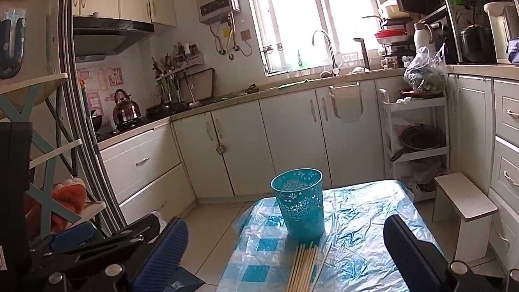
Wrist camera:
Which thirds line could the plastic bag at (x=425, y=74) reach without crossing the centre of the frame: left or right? Right.
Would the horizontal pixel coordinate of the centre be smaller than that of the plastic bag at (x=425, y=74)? Yes.
